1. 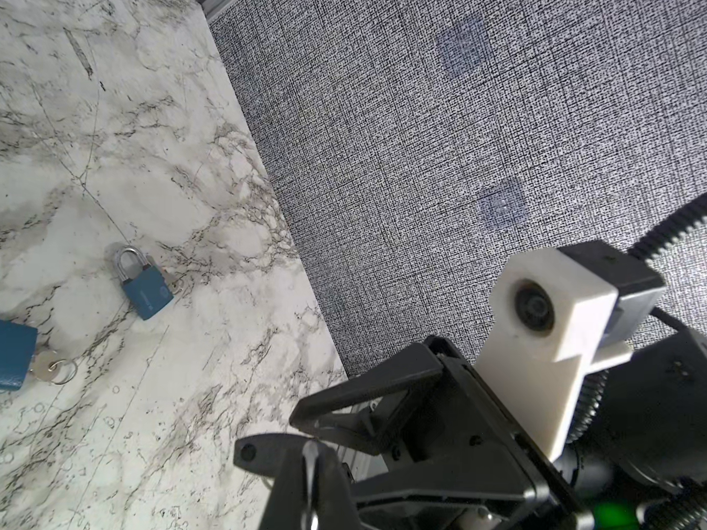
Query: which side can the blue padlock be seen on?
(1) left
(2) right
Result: 1
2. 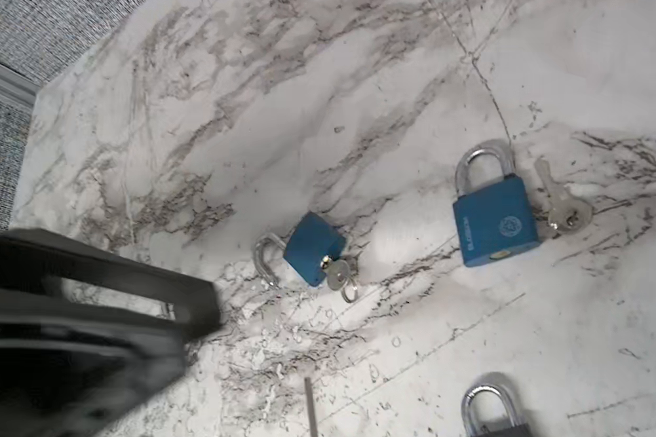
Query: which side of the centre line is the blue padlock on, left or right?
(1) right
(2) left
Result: 1
